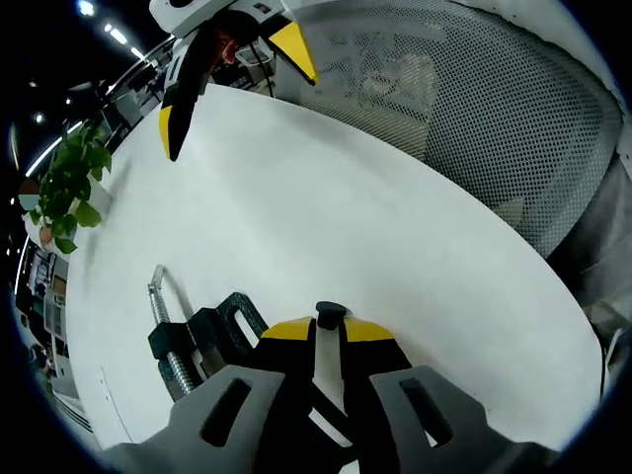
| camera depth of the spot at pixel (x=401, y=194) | 15.7 cm. |
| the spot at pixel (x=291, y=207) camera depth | 17.5 cm. |
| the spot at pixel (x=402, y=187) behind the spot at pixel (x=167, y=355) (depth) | 6.5 cm. |
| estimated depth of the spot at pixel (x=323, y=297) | 13.4 cm. |
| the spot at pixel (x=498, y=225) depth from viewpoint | 12.3 cm. |
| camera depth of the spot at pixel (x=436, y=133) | 16.9 cm. |
